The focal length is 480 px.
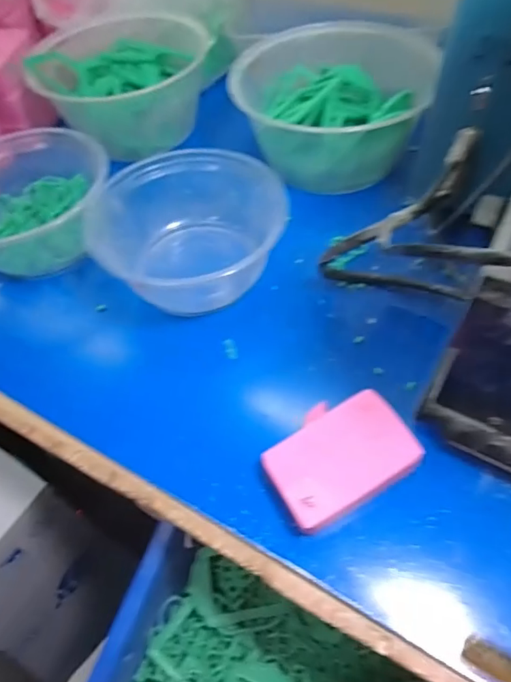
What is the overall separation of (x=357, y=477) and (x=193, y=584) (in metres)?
0.17

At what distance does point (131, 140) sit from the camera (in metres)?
0.44

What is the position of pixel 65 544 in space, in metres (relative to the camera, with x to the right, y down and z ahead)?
(-0.209, 0.222, 0.529)

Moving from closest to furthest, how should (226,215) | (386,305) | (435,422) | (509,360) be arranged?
(509,360) < (435,422) < (386,305) < (226,215)

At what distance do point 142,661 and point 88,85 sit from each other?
0.47m

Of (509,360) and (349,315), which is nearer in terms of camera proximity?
(509,360)

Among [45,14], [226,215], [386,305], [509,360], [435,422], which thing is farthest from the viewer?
[45,14]

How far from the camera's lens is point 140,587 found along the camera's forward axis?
1.040 ft

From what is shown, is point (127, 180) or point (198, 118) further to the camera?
point (198, 118)

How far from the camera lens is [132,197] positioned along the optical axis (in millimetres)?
358

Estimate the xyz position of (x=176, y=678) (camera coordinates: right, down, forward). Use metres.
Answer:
(-0.053, 0.226, 0.326)

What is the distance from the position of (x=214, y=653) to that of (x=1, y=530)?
0.22 metres

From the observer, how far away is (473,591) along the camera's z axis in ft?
0.77

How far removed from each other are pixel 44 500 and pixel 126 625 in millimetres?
187

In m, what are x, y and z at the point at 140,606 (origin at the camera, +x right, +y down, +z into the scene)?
(-0.075, 0.173, 0.316)

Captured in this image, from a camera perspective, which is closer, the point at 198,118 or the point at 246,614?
the point at 246,614

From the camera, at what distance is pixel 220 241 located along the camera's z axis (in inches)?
15.12

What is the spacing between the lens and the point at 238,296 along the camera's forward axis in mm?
350

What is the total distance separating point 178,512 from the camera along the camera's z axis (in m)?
0.27

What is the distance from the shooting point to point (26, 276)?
0.38 meters

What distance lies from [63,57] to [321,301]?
359mm

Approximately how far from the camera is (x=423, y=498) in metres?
0.26

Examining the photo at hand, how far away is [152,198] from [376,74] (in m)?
0.28
